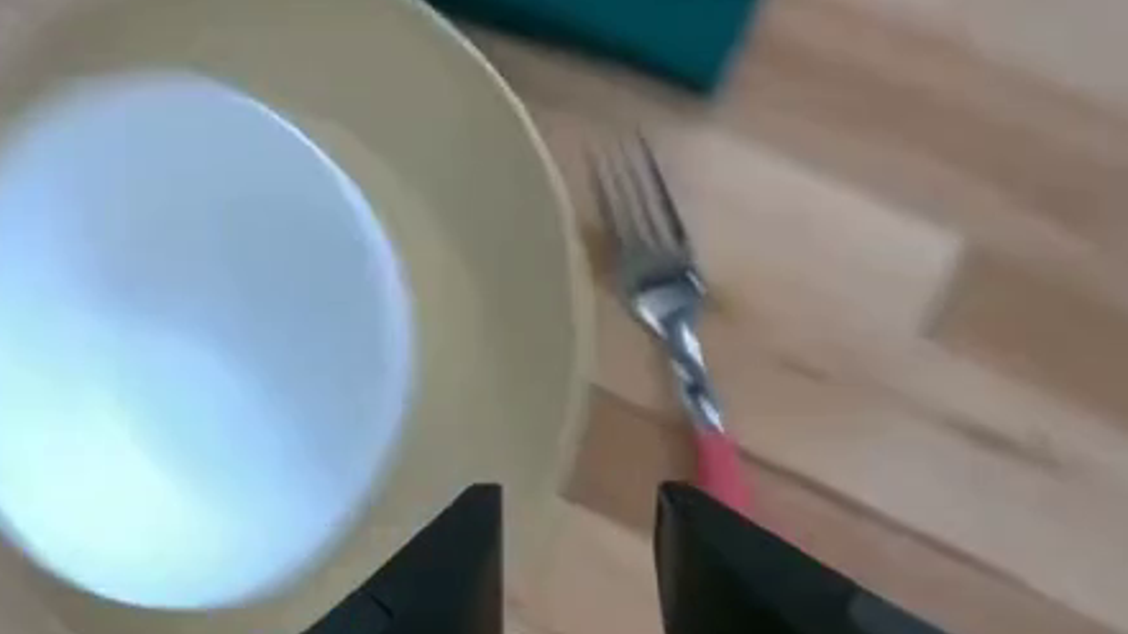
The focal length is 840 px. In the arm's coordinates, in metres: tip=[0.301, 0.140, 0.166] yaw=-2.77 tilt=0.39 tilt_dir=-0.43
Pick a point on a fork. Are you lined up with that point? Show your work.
Fork: pixel (661, 282)
Where the gripper would land: (690, 391)
Error right in the image ≈ -0.011 m
Error up in the image ≈ 0.036 m
Image right, in the arm's axes = (cos(yaw), sin(yaw)) = (cos(-2.77), sin(-2.77)) = (-0.932, -0.363)
Image up, in the arm's axes = (-sin(yaw), cos(yaw)) = (0.363, -0.932)
Move = error right × image right + error up × image up = -0.011 × (-0.932, -0.363) + 0.036 × (0.363, -0.932) = (0.023, -0.030) m
New position = tip + move = (0.301, 0.140) + (0.023, -0.030) = (0.324, 0.110) m
Distance to move = √(0.023² + (-0.030)²) = 0.038 m
Lined up (within 0.02 m)? 0.038 ≥ 0.02, so no
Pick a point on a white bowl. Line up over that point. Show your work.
White bowl: pixel (167, 325)
Where the gripper would land: (690, 391)
Error right in the image ≈ -0.193 m
Error up in the image ≈ 0.020 m
Image right, in the arm's axes = (cos(yaw), sin(yaw)) = (cos(-2.77), sin(-2.77)) = (-0.932, -0.363)
Image up, in the arm's axes = (-sin(yaw), cos(yaw)) = (0.363, -0.932)
Move = error right × image right + error up × image up = -0.193 × (-0.932, -0.363) + 0.020 × (0.363, -0.932) = (0.187, 0.051) m
New position = tip + move = (0.301, 0.140) + (0.187, 0.051) = (0.488, 0.191) m
Distance to move = √(0.187² + 0.051²) = 0.194 m
Lined up before the move (within 0.02 m)? 0.194 ≥ 0.02, so no
